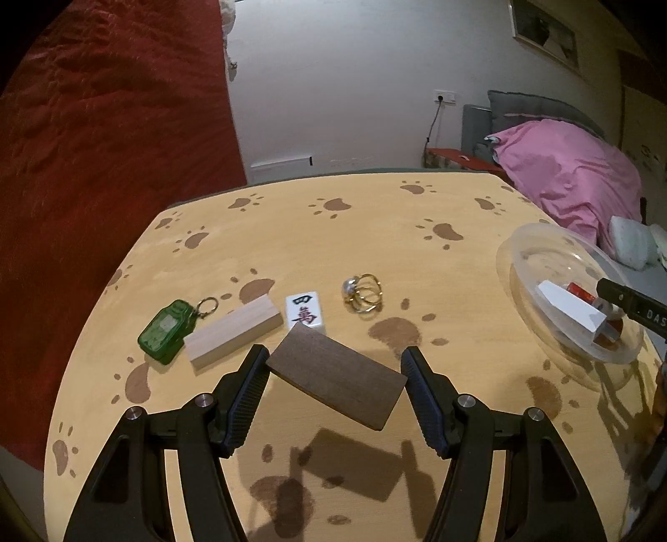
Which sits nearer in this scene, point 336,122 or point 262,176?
point 336,122

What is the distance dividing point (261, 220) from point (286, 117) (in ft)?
4.442

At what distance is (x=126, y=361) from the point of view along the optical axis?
192mm

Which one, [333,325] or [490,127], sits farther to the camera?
[490,127]

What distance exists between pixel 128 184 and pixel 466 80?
196.8 centimetres

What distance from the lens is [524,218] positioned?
1.116 feet

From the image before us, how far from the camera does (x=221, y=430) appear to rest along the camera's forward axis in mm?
62

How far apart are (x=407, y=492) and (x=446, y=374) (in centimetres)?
9.4

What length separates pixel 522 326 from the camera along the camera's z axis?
0.196 m

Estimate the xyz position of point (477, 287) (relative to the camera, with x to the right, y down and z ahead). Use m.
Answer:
(0.148, 0.004, 0.237)

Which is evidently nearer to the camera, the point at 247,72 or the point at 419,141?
the point at 247,72

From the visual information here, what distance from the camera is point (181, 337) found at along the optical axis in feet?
0.671

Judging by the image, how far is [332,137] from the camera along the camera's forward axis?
4.756 ft

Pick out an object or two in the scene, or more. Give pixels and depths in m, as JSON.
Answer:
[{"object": "table", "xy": [375, 234], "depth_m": 0.313}, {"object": "dark wooden slab", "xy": [337, 380], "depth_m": 0.105}]

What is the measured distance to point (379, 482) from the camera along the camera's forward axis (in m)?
0.124

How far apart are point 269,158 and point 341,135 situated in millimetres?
484

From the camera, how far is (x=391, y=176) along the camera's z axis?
45.4 centimetres

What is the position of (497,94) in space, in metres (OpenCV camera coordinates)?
(1.073, -1.243, 1.080)
